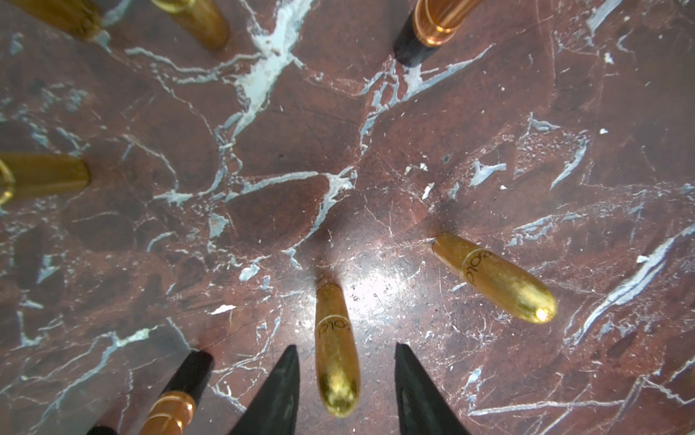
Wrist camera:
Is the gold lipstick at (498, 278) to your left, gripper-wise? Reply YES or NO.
NO.

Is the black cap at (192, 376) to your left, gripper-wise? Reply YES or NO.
YES.

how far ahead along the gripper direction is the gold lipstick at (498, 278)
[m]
0.021 meters.

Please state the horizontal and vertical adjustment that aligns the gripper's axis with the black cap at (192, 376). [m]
Left by 0.087 meters, down by 0.048 meters.

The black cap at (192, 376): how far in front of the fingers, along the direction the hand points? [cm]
2.1 centimeters.

